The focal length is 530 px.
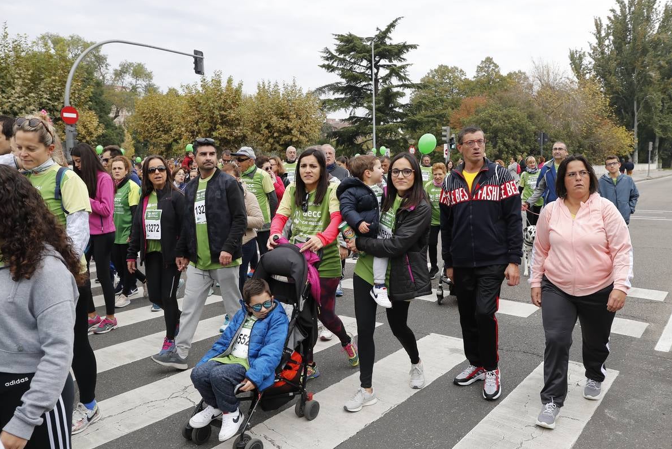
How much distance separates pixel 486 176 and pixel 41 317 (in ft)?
10.6

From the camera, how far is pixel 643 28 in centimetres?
5665

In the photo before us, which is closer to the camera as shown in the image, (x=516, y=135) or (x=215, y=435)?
(x=215, y=435)

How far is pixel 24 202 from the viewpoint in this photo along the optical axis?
7.20 feet

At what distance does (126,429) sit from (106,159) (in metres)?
5.18

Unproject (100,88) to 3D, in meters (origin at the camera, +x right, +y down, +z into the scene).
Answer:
(-26.47, -15.22, 60.93)

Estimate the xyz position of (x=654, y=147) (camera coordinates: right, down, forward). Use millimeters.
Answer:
(39397, -9517, 65668)

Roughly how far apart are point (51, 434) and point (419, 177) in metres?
2.95

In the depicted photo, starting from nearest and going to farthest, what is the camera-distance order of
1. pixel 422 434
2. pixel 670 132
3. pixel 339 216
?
1. pixel 422 434
2. pixel 339 216
3. pixel 670 132

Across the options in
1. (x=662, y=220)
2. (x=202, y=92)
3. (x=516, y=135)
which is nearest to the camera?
(x=662, y=220)

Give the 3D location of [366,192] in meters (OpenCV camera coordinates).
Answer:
(0.25, -0.26, 4.29)

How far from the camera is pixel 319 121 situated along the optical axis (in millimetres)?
33427

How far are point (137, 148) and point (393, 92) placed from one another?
40715 millimetres

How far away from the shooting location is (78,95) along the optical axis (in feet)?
86.0

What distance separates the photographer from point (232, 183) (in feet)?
16.5

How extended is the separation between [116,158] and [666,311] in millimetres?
7440

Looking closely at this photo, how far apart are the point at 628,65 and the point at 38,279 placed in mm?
67611

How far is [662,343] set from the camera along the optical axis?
5.55 m

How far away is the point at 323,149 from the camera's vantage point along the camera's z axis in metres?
9.01

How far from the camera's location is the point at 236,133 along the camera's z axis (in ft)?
108

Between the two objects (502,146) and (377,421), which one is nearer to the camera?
(377,421)

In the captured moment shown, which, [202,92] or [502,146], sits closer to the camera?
[202,92]

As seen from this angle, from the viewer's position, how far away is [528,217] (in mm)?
9482
